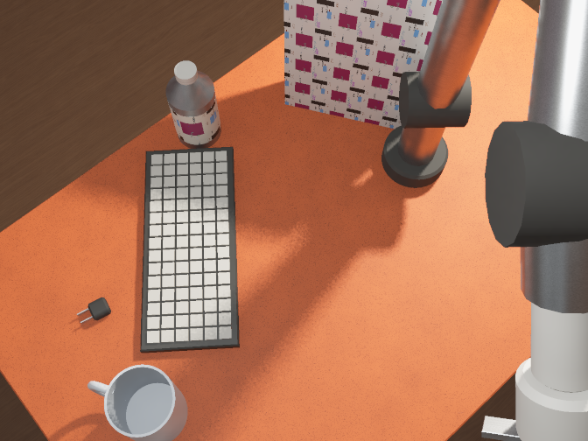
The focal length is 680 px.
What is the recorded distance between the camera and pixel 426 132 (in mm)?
897

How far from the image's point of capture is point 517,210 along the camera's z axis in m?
0.368

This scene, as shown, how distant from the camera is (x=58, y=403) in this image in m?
0.878

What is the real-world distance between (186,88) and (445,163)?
0.382 meters

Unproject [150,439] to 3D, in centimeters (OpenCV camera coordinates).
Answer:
(-16.8, 25.5, 79.2)

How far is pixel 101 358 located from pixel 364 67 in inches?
20.67

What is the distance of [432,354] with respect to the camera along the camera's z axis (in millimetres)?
907

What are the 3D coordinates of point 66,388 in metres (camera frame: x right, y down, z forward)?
(-0.297, 0.218, 0.886)

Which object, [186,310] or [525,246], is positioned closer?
[525,246]

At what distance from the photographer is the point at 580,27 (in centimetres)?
35.9

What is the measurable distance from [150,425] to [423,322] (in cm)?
38.2

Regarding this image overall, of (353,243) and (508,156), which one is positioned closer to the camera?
(508,156)

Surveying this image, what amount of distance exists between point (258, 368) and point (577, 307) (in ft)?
1.855

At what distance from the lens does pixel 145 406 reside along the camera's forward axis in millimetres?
873

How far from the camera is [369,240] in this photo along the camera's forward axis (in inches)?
38.27

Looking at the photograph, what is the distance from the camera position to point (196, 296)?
0.919 m

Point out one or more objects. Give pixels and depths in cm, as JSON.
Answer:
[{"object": "keyboard", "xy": [189, 251], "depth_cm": 94.8}, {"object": "mug", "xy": [143, 404], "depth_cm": 87.4}, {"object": "bottle", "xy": [193, 106], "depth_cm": 92.8}, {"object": "charger", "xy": [96, 310], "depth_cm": 90.9}]

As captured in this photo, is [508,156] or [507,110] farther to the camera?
[507,110]
